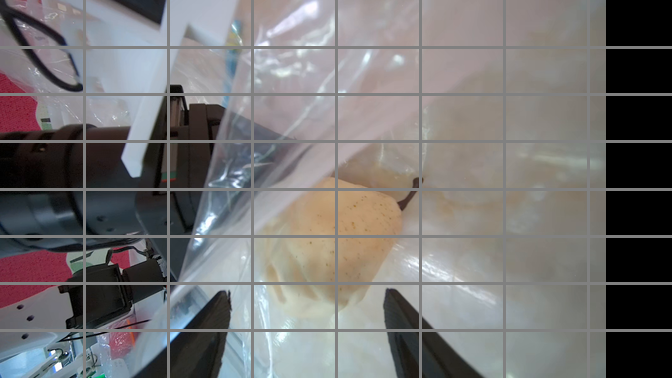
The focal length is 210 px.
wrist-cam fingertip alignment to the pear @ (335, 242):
right: 0.6 inches, up: 0.7 inches
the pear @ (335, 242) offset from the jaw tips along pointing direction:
0.7 inches
